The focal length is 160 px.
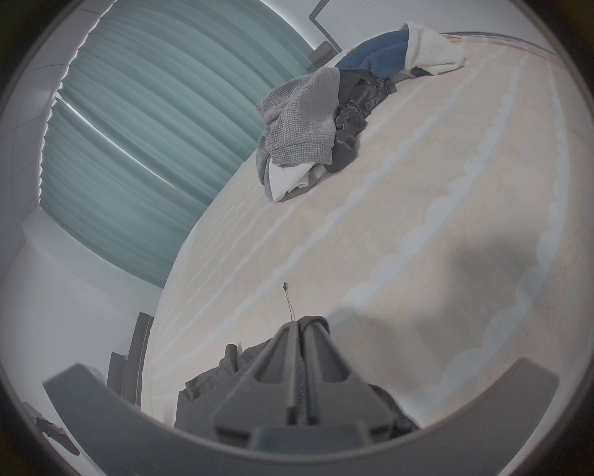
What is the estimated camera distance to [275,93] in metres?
0.207

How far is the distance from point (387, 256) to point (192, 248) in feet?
2.785

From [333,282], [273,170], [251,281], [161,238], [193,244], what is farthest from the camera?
[161,238]

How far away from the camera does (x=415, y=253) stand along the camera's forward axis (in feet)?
0.302

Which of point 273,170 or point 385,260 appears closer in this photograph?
point 385,260

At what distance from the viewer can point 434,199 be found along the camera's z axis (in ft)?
0.315

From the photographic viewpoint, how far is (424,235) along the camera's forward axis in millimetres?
92

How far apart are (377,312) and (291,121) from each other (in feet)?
0.679

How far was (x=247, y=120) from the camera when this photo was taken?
43.13 inches

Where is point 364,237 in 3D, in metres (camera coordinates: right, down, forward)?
(0.056, -0.001, 0.126)

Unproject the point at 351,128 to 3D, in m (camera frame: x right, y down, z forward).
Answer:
(0.080, -0.159, 0.197)

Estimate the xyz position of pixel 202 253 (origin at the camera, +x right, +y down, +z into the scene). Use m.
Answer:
(-0.322, 0.049, 0.500)

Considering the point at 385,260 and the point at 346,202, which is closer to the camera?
the point at 385,260

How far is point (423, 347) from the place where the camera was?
0.206ft

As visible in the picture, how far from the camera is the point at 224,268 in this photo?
0.291 m

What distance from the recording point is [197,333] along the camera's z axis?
0.809 ft

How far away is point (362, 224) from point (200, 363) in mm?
306

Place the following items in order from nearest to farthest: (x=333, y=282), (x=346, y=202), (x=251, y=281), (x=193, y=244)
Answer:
(x=333, y=282) < (x=346, y=202) < (x=251, y=281) < (x=193, y=244)

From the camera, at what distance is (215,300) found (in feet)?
0.835

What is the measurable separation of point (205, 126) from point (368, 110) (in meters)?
1.365

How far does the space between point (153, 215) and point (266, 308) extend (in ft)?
6.226

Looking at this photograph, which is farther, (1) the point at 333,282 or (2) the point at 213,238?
(2) the point at 213,238

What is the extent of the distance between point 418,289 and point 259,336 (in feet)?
0.480
